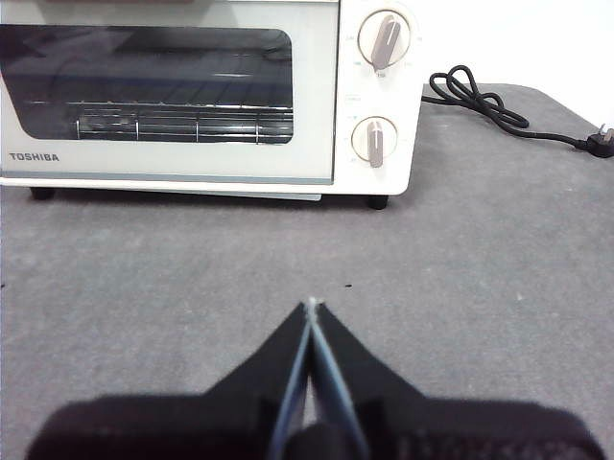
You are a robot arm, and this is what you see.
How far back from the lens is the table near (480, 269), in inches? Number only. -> 13.3
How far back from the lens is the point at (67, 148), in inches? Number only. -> 14.1
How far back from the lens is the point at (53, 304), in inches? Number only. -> 11.5
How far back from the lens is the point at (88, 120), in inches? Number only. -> 13.6
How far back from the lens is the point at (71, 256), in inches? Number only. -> 13.2
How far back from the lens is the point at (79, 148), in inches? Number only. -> 14.1
